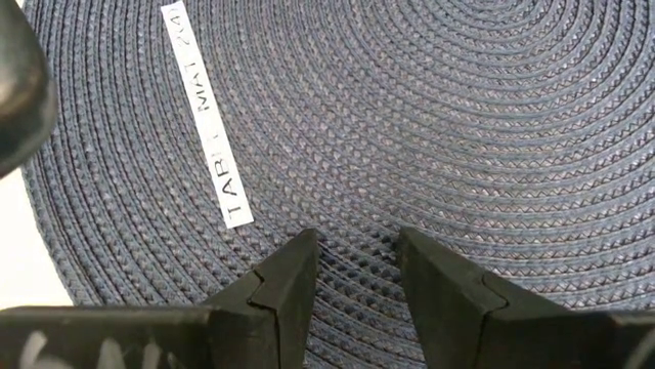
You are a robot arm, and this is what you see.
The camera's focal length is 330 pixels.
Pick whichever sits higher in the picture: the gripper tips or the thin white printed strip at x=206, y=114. In the picture, the thin white printed strip at x=206, y=114 appears higher than the gripper tips.
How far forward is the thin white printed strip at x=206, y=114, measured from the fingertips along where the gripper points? 2.1 cm ahead.
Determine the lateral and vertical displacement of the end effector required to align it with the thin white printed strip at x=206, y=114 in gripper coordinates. To line the gripper up with the thin white printed strip at x=206, y=114 in its own frame, it should move 5.3 cm to the left and 4.0 cm up.
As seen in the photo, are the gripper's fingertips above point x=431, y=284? Yes.
